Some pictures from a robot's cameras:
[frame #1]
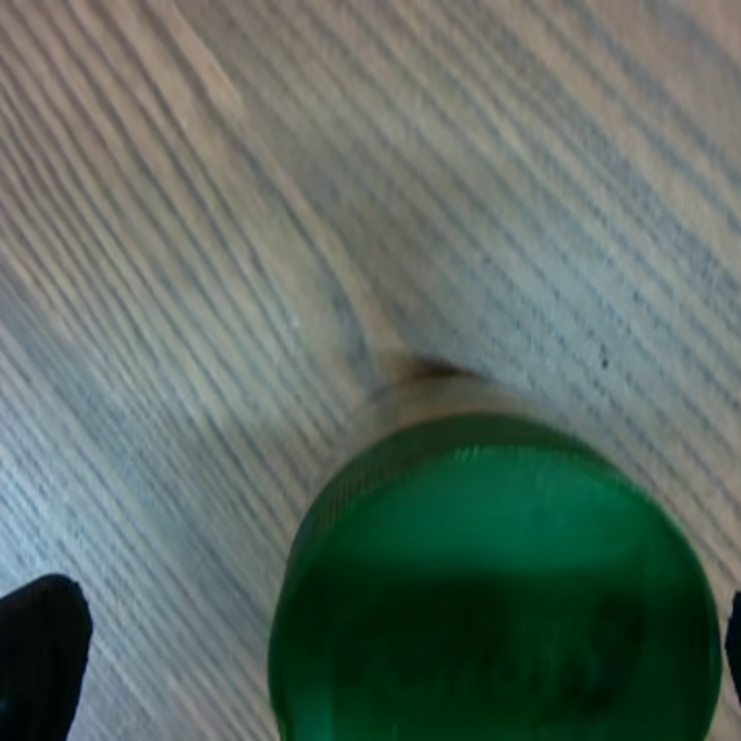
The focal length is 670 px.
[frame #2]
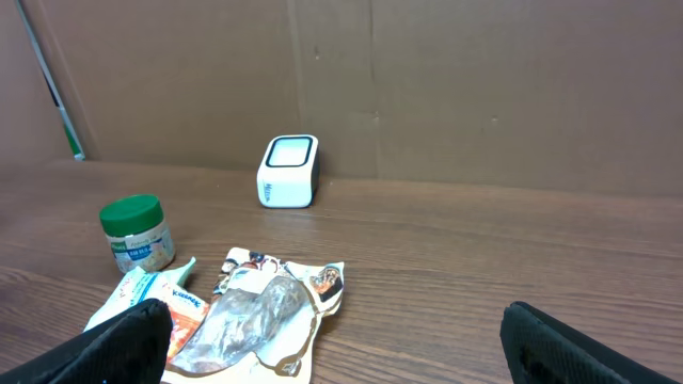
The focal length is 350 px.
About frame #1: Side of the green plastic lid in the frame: right.
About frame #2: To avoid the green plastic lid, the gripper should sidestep right.
